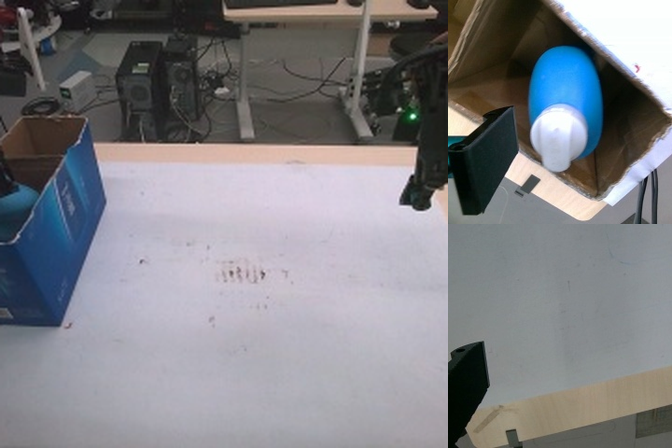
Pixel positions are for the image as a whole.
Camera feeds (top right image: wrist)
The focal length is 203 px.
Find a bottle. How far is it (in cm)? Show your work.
Pixel: (566, 88)
Edge pixels: (528, 109), (602, 109)
Apparent size = 602 - 528 = 74 px
True size ~ 5.2 cm
Depth = focal length * true size / apparent size = 203 * 5.2 / 74 = 14.3 cm
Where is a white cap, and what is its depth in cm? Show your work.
Pixel: (557, 139)
Edge pixels: (539, 116), (578, 155)
Apparent size = sqrt((578 - 539)**2 + (155 - 116)**2) = 55 px
True size ~ 3.2 cm
Depth = focal length * true size / apparent size = 203 * 3.2 / 55 = 11.8 cm
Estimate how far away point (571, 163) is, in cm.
18.6
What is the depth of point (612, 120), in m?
0.255
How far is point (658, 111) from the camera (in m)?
0.168
